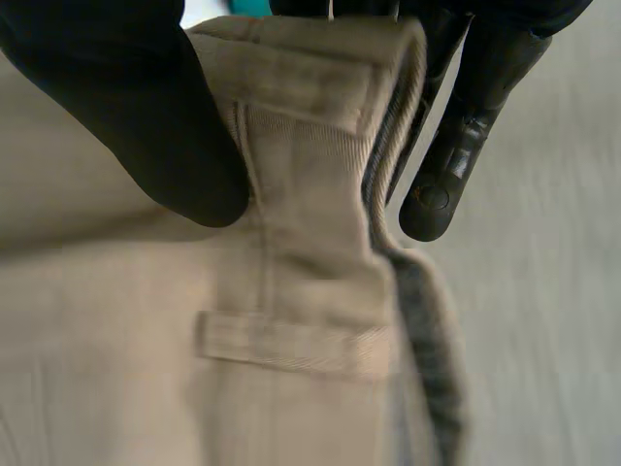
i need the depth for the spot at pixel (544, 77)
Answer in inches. 22.7 inches
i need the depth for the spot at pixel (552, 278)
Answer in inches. 20.7 inches
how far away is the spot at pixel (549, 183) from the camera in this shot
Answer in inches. 21.6 inches
